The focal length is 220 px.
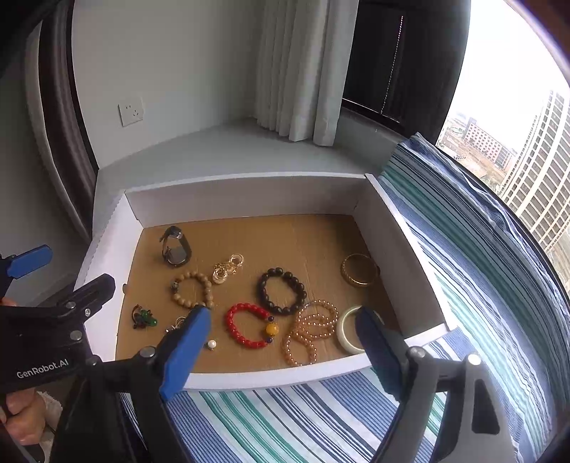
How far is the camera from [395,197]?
20.29 inches

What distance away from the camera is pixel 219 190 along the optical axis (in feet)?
1.20

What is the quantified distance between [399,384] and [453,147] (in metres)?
0.74

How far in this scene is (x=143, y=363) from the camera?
64 millimetres

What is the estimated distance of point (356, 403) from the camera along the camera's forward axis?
8.96 inches

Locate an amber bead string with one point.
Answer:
[312,331]

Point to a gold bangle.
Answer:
[360, 270]

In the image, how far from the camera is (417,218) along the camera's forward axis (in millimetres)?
476

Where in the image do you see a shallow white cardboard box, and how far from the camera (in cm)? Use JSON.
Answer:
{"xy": [249, 198], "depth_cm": 38.8}

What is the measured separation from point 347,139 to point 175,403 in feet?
2.59

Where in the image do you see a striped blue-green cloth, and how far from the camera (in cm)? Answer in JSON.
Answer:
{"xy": [303, 420], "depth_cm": 21.3}

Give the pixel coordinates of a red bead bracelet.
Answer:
(249,326)

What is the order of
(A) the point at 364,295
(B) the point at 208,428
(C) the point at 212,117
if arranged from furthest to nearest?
(C) the point at 212,117 → (A) the point at 364,295 → (B) the point at 208,428

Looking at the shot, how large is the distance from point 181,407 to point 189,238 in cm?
28.9

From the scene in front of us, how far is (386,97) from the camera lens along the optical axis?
55.8 centimetres

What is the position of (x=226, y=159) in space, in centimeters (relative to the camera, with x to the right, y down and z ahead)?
(-16.0, -25.0, 58.2)

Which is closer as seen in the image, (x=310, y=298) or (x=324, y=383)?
(x=324, y=383)

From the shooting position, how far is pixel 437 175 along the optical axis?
438 mm

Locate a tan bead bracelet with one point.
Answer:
(192, 289)

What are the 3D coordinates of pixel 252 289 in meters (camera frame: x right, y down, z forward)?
(-0.044, 0.066, 0.329)

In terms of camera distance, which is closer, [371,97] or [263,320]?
[263,320]

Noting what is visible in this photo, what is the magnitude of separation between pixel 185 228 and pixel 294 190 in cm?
22.1

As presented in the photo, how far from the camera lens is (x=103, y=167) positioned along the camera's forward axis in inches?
22.55
